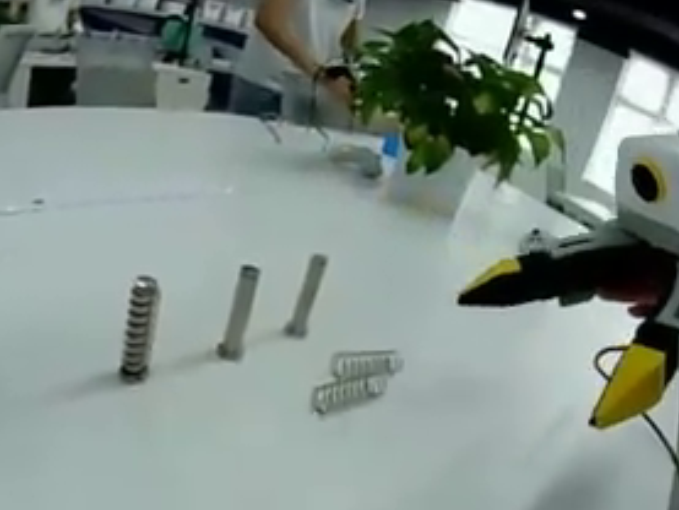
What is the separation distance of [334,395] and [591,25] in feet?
20.863

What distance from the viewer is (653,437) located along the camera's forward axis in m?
0.421

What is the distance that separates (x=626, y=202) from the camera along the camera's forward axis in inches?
11.42

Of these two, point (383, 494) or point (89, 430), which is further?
point (383, 494)

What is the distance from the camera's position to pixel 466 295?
33.5cm

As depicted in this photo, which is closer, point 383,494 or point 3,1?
point 383,494

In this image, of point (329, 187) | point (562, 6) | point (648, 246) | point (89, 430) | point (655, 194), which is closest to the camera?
point (89, 430)

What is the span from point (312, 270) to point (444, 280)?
0.915 ft

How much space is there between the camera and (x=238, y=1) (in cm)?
552.2

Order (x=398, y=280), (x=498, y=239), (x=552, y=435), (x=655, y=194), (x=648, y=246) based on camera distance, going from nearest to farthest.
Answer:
(x=655, y=194), (x=648, y=246), (x=552, y=435), (x=398, y=280), (x=498, y=239)

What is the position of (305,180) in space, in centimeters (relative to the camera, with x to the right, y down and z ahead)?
(-5.3, -12.2, 83.7)

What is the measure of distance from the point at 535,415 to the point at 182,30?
14.629 feet

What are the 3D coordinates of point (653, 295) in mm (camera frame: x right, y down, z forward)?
(201, 12, 290)

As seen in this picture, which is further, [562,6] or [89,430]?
[562,6]

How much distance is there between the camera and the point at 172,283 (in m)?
0.373

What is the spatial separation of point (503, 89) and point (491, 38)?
5628 millimetres

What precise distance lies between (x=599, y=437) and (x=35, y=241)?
49.2cm

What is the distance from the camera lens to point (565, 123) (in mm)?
5349

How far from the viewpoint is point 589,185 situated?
5157 mm

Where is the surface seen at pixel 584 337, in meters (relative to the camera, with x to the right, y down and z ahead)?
(0.313, 0.085, 0.604)

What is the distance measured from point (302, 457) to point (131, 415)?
89 millimetres

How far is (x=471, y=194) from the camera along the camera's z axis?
4.430ft

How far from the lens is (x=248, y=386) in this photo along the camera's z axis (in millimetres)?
286
